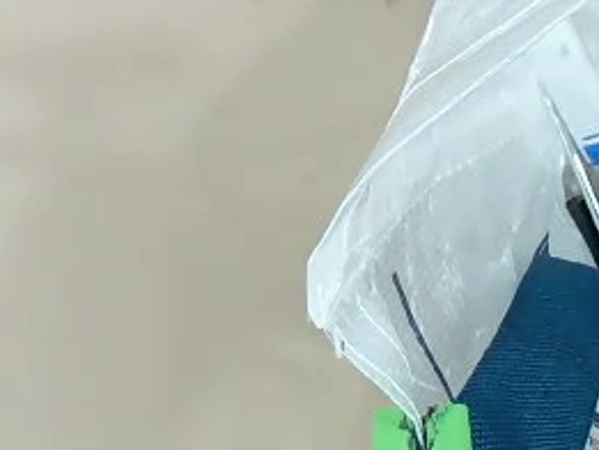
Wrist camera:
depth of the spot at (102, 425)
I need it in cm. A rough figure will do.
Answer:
36 cm.
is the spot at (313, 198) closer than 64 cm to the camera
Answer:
Yes.
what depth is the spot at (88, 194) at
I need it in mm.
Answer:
346 mm.
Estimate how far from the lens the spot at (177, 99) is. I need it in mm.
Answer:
341 mm.
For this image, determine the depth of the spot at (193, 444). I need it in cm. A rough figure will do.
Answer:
36 cm.
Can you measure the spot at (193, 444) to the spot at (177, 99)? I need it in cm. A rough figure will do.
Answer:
15 cm.
